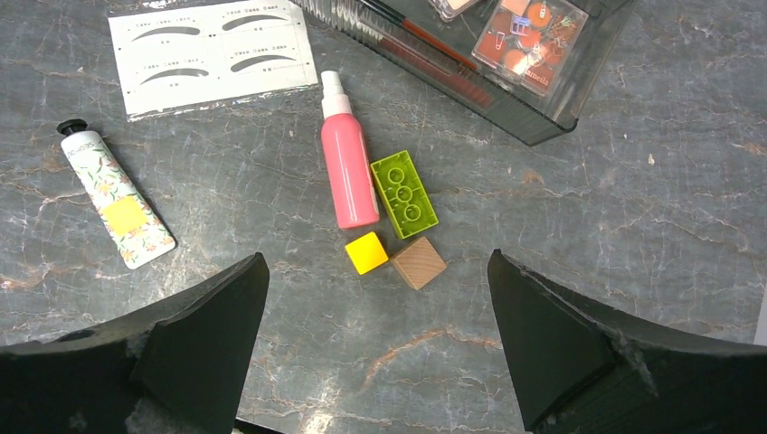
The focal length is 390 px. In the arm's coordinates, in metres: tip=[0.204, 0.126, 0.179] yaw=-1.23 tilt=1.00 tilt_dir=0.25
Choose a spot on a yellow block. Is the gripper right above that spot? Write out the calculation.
Yellow block: pixel (365, 252)
Where the gripper would land: (354, 262)
Offset right in the picture ≈ 0.009 m
Offset up in the picture ≈ 0.007 m
Picture right, in the arm's axes = (cos(yaw), sin(yaw)) = (cos(-1.23), sin(-1.23)) = (0.334, -0.942)
Picture up, in the arm's axes = (-sin(yaw), cos(yaw)) = (0.942, 0.334)
Move = offset right · picture right + offset up · picture up = 0.009 · (0.334, -0.942) + 0.007 · (0.942, 0.334) = (0.010, -0.006) m
New position = tip + move = (0.204, 0.126) + (0.010, -0.006) = (0.214, 0.120) m
Distance to move = √(0.010² + (-0.006)²) = 0.012 m
Lined up (within 0.02 m)? 0.012 < 0.02, so yes
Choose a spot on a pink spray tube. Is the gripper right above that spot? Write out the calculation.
Pink spray tube: pixel (345, 149)
Where the gripper would land: (354, 262)
Offset right in the picture ≈ -0.007 m
Offset up in the picture ≈ 0.084 m
Picture right, in the arm's axes = (cos(yaw), sin(yaw)) = (cos(-1.23), sin(-1.23)) = (0.334, -0.942)
Picture up, in the arm's axes = (-sin(yaw), cos(yaw)) = (0.942, 0.334)
Move = offset right · picture right + offset up · picture up = -0.007 · (0.334, -0.942) + 0.084 · (0.942, 0.334) = (0.077, 0.035) m
New position = tip + move = (0.204, 0.126) + (0.077, 0.035) = (0.281, 0.161) m
Distance to move = √(0.077² + 0.035²) = 0.085 m
Lined up (within 0.02 m)? 0.085 ≥ 0.02, so no
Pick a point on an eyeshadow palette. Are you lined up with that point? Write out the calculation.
Eyeshadow palette: pixel (534, 27)
Where the gripper would land: (354, 262)
Offset right in the picture ≈ 0.131 m
Offset up in the picture ≈ 0.173 m
Picture right, in the arm's axes = (cos(yaw), sin(yaw)) = (cos(-1.23), sin(-1.23)) = (0.334, -0.942)
Picture up, in the arm's axes = (-sin(yaw), cos(yaw)) = (0.942, 0.334)
Move = offset right · picture right + offset up · picture up = 0.131 · (0.334, -0.942) + 0.173 · (0.942, 0.334) = (0.207, -0.066) m
New position = tip + move = (0.204, 0.126) + (0.207, -0.066) = (0.411, 0.060) m
Distance to move = √(0.207² + (-0.066)²) = 0.217 m
Lined up (within 0.02 m)? 0.217 ≥ 0.02, so no
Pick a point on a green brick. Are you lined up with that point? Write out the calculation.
Green brick: pixel (411, 212)
Where the gripper would land: (354, 262)
Offset right in the picture ≈ 0.047 m
Offset up in the picture ≈ 0.040 m
Picture right, in the arm's axes = (cos(yaw), sin(yaw)) = (cos(-1.23), sin(-1.23)) = (0.334, -0.942)
Picture up, in the arm's axes = (-sin(yaw), cos(yaw)) = (0.942, 0.334)
Move = offset right · picture right + offset up · picture up = 0.047 · (0.334, -0.942) + 0.040 · (0.942, 0.334) = (0.053, -0.031) m
New position = tip + move = (0.204, 0.126) + (0.053, -0.031) = (0.257, 0.095) m
Distance to move = √(0.053² + (-0.031)²) = 0.061 m
Lined up (within 0.02 m)? 0.061 ≥ 0.02, so no
